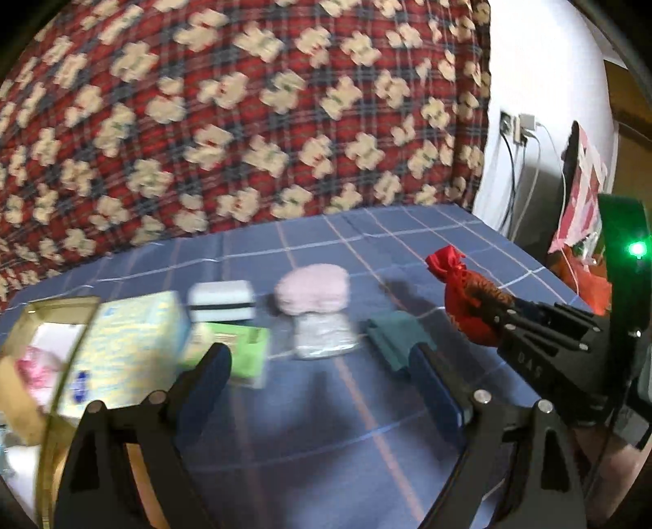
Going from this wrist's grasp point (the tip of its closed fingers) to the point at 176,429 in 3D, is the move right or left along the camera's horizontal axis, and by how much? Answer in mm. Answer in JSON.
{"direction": "left", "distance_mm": 45}

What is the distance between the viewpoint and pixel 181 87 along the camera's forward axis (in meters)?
0.24

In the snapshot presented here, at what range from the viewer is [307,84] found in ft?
1.04

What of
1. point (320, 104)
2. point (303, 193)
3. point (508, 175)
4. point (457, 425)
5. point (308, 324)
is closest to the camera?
point (457, 425)

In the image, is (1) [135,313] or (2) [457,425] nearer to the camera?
(2) [457,425]

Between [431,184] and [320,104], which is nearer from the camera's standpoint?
[320,104]

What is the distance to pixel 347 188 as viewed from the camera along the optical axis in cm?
46.0

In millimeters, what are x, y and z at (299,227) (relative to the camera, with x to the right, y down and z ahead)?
(-33, -87, 422)

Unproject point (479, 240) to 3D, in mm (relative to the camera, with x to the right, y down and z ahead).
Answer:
(302, -71, 395)

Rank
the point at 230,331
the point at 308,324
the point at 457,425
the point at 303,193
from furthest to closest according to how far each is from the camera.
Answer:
the point at 303,193
the point at 308,324
the point at 230,331
the point at 457,425

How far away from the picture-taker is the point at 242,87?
0.929 ft

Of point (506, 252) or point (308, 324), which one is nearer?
point (308, 324)

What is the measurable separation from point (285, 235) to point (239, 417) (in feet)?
0.97

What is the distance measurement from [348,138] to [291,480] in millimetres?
481

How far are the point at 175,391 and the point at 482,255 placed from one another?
43.7cm

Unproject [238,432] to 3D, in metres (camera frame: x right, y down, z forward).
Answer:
(-0.058, 0.112, 0.148)

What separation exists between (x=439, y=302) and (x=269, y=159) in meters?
0.34

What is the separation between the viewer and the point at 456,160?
48.1cm

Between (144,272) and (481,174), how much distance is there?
74.8cm

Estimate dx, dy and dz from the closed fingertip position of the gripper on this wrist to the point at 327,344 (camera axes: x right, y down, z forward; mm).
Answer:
(7, 21, 75)

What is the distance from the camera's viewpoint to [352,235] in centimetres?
39.8

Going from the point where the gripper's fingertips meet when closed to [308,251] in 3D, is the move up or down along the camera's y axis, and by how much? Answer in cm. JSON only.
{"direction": "up", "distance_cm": 7.4}

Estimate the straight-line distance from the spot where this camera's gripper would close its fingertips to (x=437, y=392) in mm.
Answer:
69

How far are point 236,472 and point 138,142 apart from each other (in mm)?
429

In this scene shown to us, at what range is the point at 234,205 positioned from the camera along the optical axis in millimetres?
408

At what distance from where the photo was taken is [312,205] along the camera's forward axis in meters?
0.46

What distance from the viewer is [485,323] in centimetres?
15.4
